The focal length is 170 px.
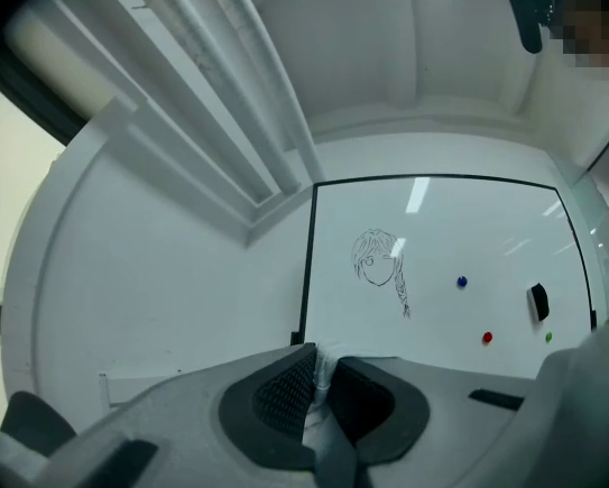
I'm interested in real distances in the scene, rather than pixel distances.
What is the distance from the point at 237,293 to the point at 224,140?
88.3 cm

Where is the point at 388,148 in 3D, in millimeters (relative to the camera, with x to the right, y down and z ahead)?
(581, -684, 1047)

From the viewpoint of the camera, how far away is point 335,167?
112.6 cm

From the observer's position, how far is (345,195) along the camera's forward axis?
2.017ft

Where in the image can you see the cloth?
[320, 385]

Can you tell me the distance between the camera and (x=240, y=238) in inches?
41.79

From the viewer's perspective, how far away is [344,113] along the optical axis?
62.00 inches

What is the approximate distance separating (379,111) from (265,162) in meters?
1.38

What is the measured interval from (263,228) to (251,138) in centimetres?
55.1

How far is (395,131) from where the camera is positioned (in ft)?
3.73

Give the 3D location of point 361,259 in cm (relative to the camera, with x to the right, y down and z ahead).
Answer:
(17.4, 4.7, 49.7)

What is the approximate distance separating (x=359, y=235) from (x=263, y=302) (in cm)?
65.8

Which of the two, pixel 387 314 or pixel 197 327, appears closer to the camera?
pixel 387 314

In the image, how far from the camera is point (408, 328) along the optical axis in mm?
373

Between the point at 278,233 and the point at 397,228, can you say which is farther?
the point at 278,233

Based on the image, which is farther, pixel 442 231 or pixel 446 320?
pixel 442 231

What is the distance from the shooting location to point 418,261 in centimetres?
43.4

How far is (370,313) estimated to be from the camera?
0.42 metres
